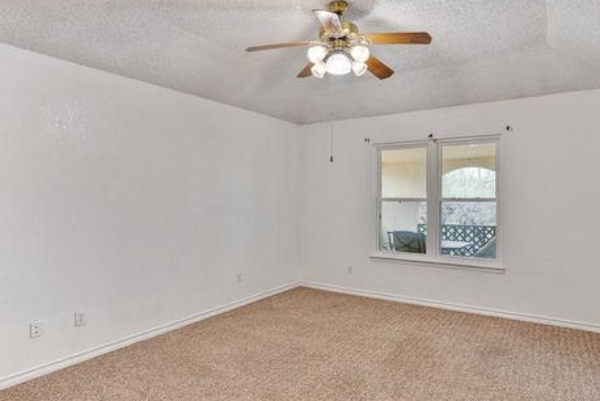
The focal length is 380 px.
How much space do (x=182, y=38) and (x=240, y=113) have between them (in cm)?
152

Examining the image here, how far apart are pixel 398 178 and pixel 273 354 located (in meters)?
2.78

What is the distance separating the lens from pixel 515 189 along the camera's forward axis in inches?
159

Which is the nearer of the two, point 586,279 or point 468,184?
point 586,279

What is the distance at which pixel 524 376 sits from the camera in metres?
2.73

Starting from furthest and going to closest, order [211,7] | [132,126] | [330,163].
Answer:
[330,163], [132,126], [211,7]

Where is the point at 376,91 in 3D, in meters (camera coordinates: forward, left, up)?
(4.41, -0.90, 1.27)

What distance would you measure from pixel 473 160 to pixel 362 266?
76.5 inches

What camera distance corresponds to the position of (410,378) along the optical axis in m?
2.76

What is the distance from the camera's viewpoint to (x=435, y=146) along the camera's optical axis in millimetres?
4582

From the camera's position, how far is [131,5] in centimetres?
265

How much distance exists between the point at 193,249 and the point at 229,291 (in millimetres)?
760

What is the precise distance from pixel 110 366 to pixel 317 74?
8.91 ft

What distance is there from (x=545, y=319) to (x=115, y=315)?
417 cm

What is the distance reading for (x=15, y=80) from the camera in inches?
112

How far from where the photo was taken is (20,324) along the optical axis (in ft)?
9.40

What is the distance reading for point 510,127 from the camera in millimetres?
4038

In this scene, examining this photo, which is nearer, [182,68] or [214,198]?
[182,68]

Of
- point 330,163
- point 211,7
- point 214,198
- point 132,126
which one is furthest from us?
point 330,163

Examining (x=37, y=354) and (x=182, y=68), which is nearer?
(x=37, y=354)

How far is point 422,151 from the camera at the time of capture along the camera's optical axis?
4.76m

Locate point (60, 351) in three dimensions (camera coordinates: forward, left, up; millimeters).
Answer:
(3077, 1829, -1165)

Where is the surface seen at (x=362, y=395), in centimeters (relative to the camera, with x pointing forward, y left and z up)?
(253, -42, -129)
